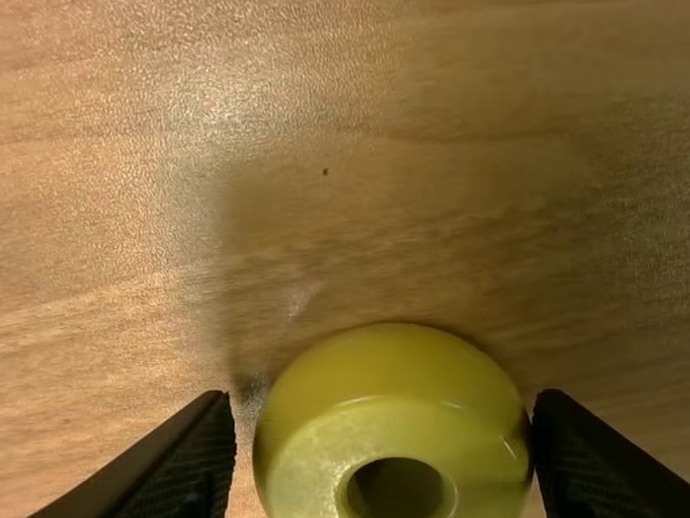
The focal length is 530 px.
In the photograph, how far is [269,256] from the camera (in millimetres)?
91

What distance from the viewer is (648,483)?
0.060 meters

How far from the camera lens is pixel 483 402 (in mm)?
81

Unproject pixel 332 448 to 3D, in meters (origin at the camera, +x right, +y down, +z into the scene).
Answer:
(-0.002, 0.029, 0.083)

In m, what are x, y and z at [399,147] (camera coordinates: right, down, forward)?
(0.008, -0.017, 0.081)

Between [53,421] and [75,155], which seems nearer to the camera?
[75,155]

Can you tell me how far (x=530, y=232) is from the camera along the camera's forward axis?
8.6 cm

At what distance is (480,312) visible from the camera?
9.4cm

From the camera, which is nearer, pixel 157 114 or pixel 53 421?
pixel 157 114

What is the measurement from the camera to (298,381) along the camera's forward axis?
0.089 metres

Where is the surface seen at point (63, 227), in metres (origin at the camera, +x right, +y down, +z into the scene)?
(-0.047, -0.005, 0.091)

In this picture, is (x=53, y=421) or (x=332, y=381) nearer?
(x=332, y=381)

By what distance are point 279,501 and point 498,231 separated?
0.187ft

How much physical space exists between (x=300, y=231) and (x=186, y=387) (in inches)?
1.59

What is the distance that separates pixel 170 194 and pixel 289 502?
54 mm

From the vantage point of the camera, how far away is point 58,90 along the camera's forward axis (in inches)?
3.18

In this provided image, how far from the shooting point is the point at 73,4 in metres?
0.075

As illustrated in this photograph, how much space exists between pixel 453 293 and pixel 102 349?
0.065m

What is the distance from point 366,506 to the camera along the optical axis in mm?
92

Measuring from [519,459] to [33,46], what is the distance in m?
0.096

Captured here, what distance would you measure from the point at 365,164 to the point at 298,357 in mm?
38
